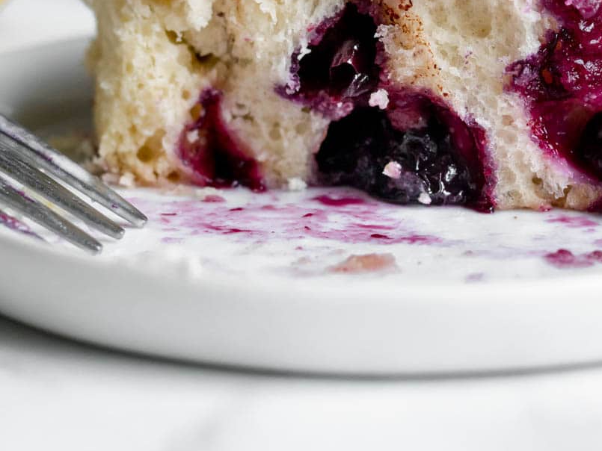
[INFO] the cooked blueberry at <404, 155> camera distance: 26.8 centimeters
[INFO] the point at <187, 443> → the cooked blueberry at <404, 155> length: 5.9 centimeters
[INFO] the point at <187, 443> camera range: 21.6 centimeters
